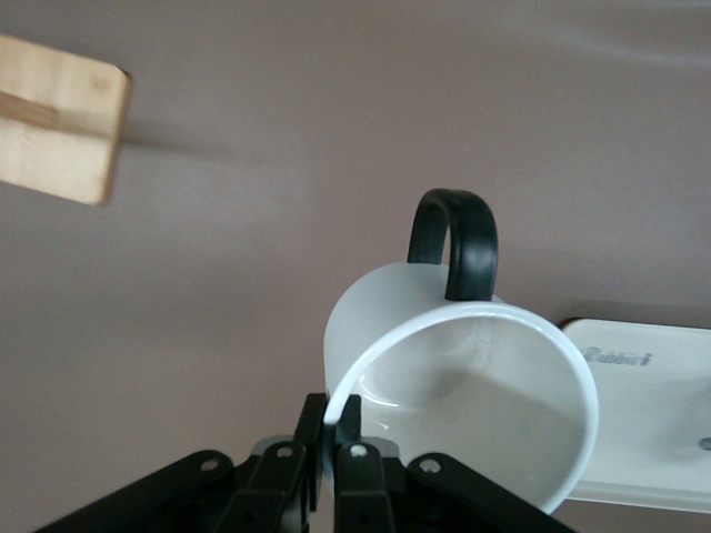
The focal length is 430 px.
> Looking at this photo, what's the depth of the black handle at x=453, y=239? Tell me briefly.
Maybe 13.5 cm.
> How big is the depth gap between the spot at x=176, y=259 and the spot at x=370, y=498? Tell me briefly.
42.0 cm.
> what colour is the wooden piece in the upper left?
it's a light tan colour.
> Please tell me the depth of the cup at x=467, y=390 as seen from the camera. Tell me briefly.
Around 21.6 cm.
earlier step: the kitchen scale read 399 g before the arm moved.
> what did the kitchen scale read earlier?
it read 399 g.
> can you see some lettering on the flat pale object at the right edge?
yes, there's some lettering
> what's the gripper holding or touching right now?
it has the rim of a white cup between its fingers.
